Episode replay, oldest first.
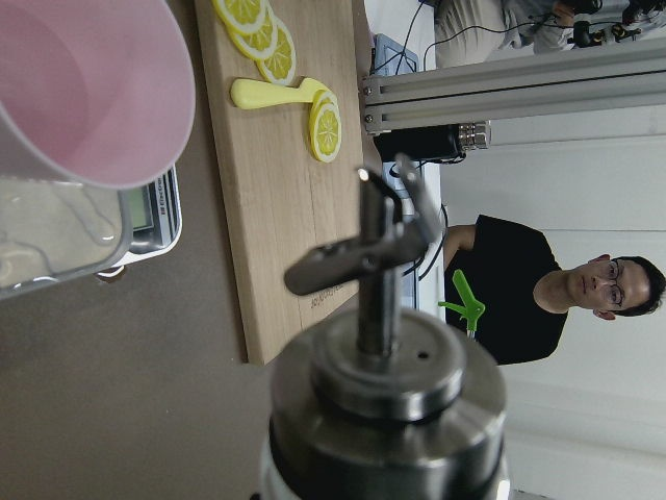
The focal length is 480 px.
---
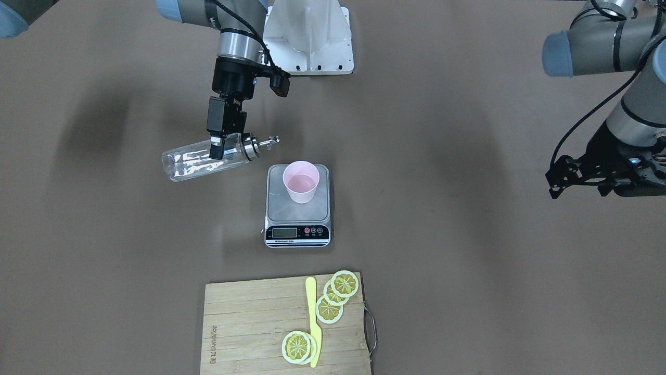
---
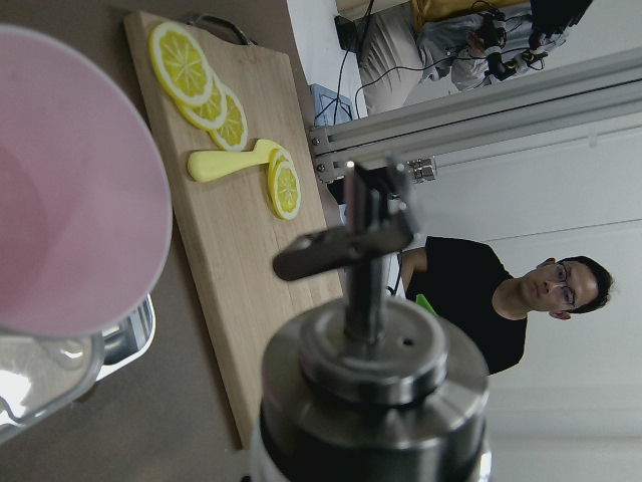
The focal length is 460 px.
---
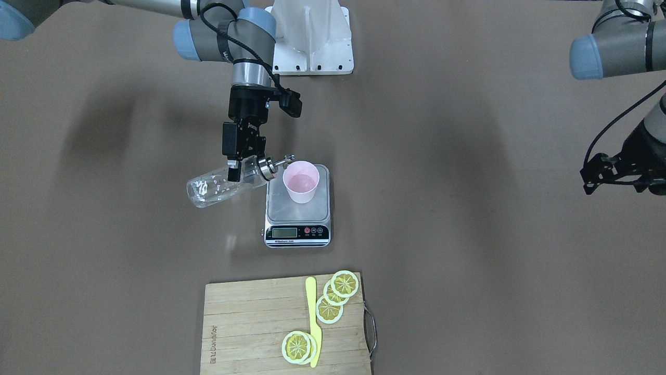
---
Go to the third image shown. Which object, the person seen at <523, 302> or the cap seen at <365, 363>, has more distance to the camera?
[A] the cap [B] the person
[B] the person
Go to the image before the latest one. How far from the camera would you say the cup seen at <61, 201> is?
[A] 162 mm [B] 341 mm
[A] 162 mm
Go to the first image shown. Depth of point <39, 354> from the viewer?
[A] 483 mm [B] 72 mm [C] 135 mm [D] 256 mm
[D] 256 mm
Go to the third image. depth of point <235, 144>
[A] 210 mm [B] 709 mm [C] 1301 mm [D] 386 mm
[D] 386 mm
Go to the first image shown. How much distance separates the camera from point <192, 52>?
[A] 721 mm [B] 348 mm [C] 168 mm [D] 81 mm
[B] 348 mm
